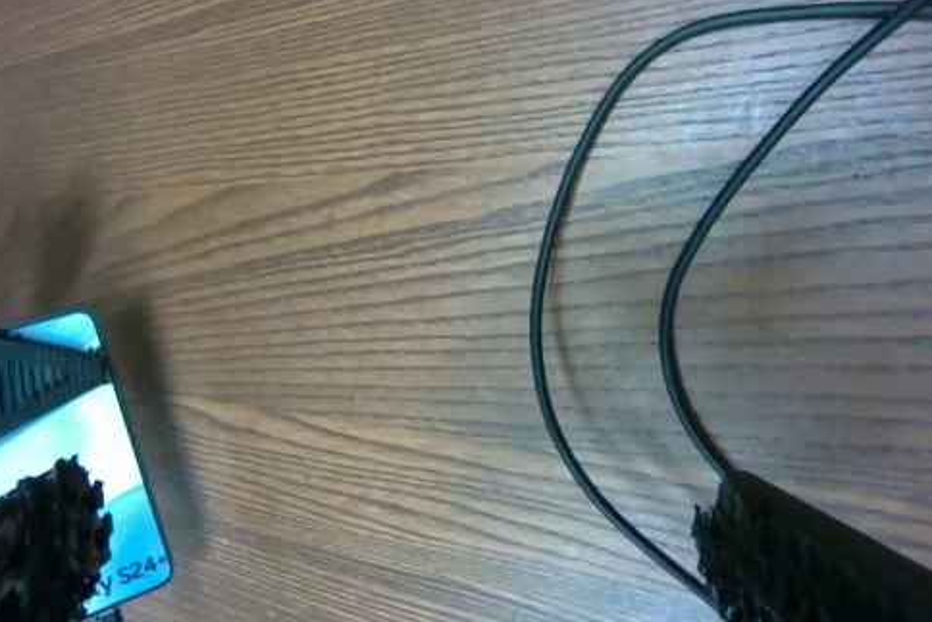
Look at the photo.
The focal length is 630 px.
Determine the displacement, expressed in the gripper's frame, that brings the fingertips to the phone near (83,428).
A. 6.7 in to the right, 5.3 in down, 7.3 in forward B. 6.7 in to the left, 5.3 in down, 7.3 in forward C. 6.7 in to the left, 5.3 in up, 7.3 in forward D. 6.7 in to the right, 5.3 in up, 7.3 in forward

B. 6.7 in to the left, 5.3 in down, 7.3 in forward

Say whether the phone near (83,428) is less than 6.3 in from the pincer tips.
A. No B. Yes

A. No

